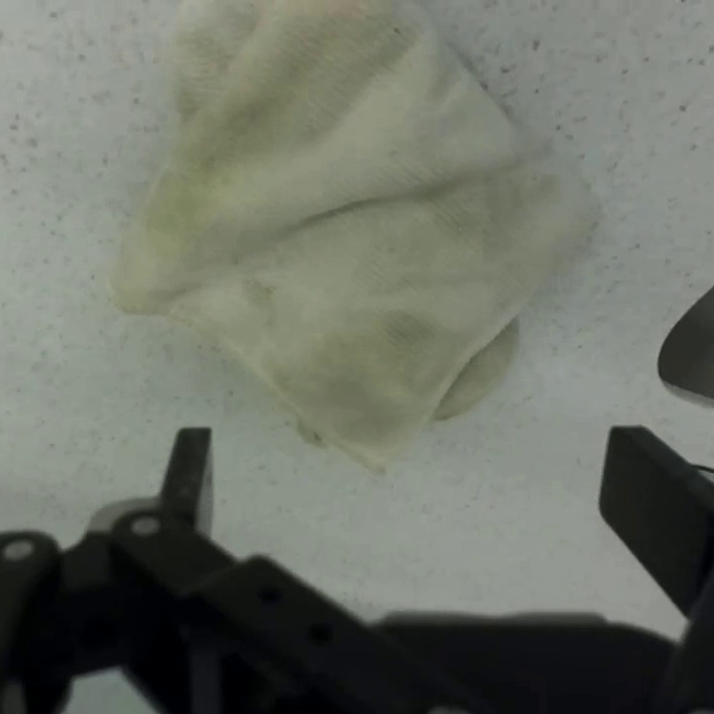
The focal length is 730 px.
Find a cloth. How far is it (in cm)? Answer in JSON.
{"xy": [364, 216], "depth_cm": 24.9}
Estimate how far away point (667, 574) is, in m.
0.135
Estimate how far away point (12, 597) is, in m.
0.097
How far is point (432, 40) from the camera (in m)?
0.211
